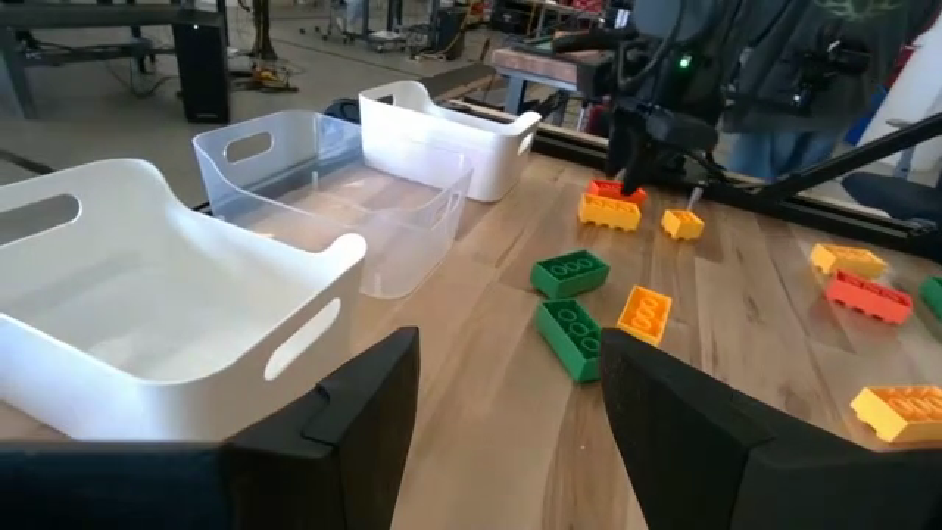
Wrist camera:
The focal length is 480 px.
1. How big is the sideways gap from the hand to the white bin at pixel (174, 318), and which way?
The left-right offset of the white bin at pixel (174, 318) with respect to the end effector is 205 mm left.
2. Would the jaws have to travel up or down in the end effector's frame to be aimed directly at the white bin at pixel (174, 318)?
In the end effector's frame, pointing straight at the white bin at pixel (174, 318) requires the gripper to move down.
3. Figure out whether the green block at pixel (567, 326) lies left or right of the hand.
Relative to the end effector, the green block at pixel (567, 326) falls on the right.
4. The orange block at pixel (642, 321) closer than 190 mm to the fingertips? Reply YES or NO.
NO
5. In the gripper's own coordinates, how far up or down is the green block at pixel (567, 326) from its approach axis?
For the arm to point straight at the green block at pixel (567, 326), its up/down shift in the tool frame is 99 mm down.
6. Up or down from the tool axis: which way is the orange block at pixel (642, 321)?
To aim directly at the orange block at pixel (642, 321), the end effector must shift, in its own frame, down.
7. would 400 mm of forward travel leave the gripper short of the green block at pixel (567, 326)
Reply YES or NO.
NO
